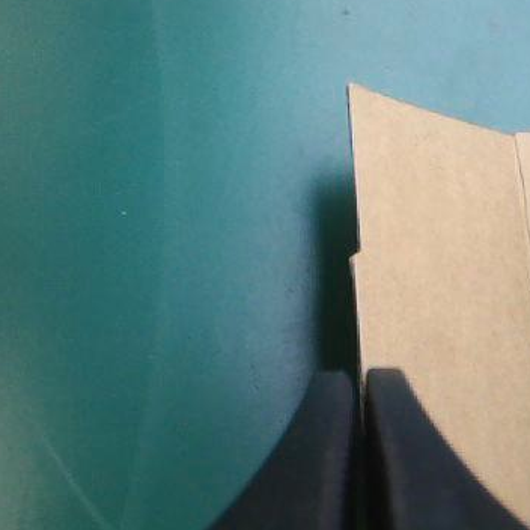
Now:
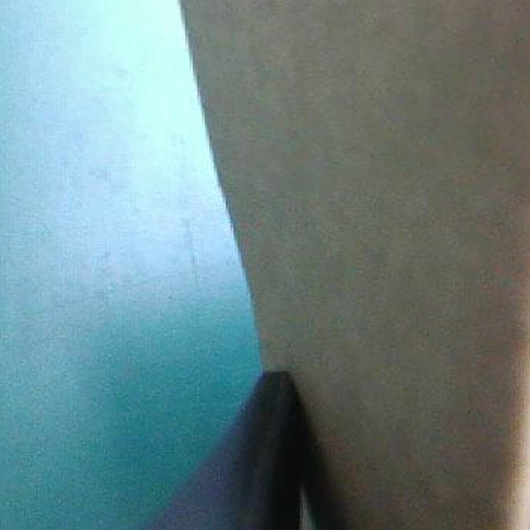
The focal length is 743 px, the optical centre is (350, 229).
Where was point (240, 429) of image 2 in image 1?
on the gripper
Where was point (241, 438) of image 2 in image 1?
on the gripper
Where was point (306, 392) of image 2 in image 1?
on the gripper
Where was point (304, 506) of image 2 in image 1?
on the gripper
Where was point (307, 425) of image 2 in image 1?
on the gripper
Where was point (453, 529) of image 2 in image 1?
on the gripper
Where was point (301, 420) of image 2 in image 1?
on the gripper
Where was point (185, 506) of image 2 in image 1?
on the gripper
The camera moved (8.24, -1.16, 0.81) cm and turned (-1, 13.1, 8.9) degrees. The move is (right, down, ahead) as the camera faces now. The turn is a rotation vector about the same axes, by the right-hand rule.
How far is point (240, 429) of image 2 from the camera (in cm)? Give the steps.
Match in image 1: it moves with the camera, so can't triangulate
Depth ≈ 9.5 cm
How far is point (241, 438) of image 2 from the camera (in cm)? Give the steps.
Match in image 1: it moves with the camera, so can't triangulate
Depth ≈ 9.3 cm
